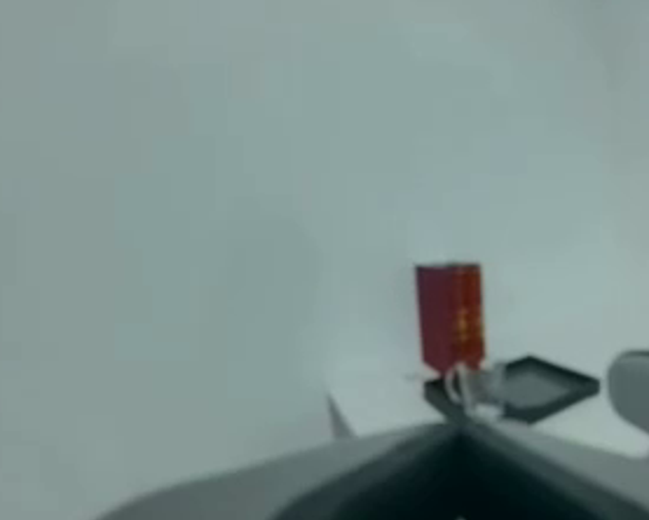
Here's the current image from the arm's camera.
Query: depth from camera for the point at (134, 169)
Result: 77.2 cm, roughly.
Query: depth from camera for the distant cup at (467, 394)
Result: 54.4 cm, roughly.
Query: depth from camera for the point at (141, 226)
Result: 77.9 cm, roughly.
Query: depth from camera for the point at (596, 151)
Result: 102.1 cm, roughly.
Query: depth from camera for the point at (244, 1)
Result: 79.3 cm, roughly.
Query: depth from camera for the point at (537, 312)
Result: 98.4 cm, roughly.
